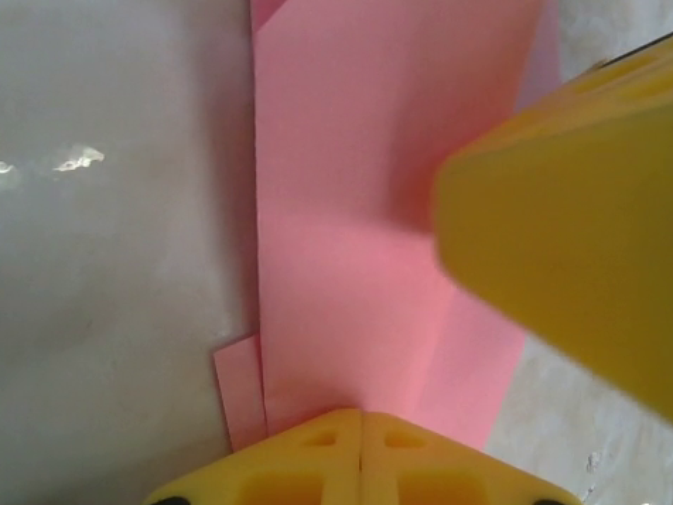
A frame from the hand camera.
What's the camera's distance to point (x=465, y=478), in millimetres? Around 71 mm.
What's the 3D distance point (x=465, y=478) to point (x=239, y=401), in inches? Approximately 1.3 in.
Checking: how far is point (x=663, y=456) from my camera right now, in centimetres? Roughly 21.4 cm.
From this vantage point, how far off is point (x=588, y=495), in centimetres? 17.0 cm.
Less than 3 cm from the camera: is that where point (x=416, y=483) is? no
